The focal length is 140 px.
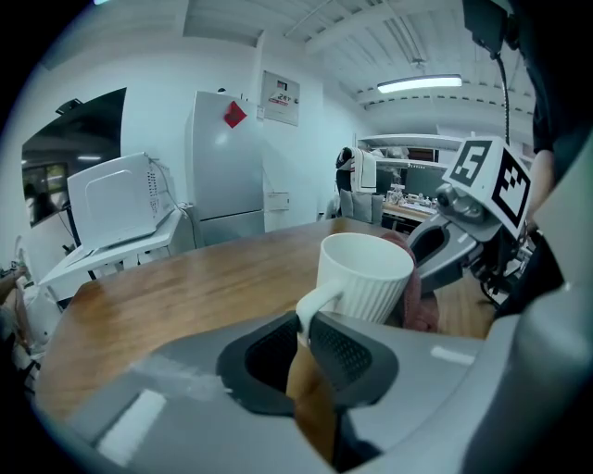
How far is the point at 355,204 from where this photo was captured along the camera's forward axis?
45.79 inches

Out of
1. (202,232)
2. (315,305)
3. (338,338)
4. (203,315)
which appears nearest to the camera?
(338,338)

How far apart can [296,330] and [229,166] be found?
102.6 cm

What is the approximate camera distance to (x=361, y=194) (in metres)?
1.20

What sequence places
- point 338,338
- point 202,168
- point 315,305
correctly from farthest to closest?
point 202,168 → point 315,305 → point 338,338

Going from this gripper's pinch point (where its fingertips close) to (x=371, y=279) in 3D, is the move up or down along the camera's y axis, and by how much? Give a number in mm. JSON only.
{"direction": "up", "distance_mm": 23}

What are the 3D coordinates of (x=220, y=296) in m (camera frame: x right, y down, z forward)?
(-0.119, 0.084, 0.182)

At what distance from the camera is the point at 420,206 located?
1342mm

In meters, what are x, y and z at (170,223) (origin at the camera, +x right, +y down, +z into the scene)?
(-0.550, -0.070, 0.462)

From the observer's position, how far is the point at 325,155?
6.124 ft

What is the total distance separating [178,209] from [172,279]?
78.6cm

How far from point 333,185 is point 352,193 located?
1139mm

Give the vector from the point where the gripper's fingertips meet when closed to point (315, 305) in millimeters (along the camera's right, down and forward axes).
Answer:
(3, -5, -14)

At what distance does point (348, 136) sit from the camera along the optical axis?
2055mm

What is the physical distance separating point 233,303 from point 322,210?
2.18 m

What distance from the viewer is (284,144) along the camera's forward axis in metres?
1.35

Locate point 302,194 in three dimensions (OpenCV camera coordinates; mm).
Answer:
(26, -589, 1769)

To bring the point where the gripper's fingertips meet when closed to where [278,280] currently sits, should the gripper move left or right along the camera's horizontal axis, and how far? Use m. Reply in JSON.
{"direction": "left", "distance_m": 0.045}

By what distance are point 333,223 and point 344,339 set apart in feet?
1.74

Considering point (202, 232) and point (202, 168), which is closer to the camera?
point (202, 168)

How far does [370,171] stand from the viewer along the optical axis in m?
1.16

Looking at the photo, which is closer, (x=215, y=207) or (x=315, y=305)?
(x=315, y=305)

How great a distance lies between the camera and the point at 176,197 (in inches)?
41.62

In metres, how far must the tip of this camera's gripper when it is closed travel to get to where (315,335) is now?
0.03

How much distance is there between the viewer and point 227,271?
240 millimetres

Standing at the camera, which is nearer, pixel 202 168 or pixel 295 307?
pixel 295 307

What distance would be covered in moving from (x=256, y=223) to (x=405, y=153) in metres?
3.55
